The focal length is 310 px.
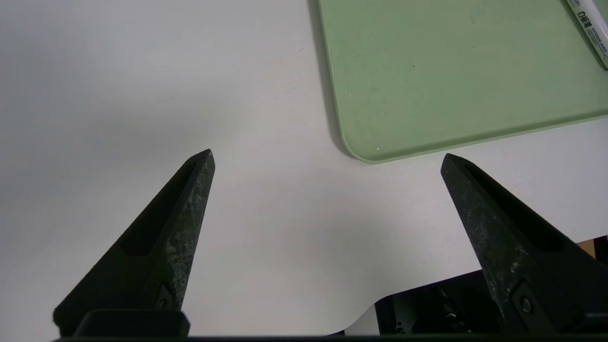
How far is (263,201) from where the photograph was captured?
29.1 cm

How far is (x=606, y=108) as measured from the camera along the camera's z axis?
13.41 inches

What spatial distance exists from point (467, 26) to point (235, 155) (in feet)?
0.871

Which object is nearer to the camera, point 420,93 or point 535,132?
point 420,93

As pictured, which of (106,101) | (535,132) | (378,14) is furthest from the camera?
(535,132)

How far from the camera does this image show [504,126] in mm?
323

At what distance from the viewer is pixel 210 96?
276 millimetres

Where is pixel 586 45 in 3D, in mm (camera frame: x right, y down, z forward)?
(308, -139, 330)

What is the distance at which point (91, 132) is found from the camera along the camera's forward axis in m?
0.263

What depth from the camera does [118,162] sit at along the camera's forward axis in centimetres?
26.9

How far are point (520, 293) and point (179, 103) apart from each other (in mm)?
273

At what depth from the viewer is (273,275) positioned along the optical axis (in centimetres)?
29.8

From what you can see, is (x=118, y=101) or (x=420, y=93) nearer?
(x=118, y=101)

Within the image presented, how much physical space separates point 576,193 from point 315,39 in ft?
1.118

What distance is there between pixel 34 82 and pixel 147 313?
293 mm

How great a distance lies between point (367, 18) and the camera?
0.291m

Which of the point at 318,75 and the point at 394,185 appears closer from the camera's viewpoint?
the point at 318,75

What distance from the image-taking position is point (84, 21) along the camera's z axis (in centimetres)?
25.6

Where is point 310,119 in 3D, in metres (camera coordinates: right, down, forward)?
(0.007, -0.051, 0.292)

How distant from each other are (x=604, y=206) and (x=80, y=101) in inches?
22.00

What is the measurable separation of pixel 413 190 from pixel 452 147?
6.0 centimetres

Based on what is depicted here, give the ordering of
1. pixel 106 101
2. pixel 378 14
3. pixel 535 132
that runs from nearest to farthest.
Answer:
pixel 106 101, pixel 378 14, pixel 535 132

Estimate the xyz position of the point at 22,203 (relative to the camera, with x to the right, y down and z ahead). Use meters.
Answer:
(-0.240, 0.026, 0.259)
